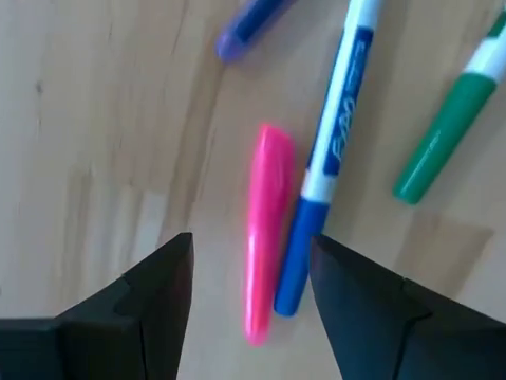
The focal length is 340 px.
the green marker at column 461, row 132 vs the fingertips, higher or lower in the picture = higher
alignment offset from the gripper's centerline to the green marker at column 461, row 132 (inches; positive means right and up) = (3, 1)
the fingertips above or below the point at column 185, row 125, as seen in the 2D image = below
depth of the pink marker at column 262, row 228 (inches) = 5
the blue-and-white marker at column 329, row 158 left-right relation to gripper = right
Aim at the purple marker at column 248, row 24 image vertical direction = up
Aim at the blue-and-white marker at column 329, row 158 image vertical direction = up
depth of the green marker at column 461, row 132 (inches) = 5
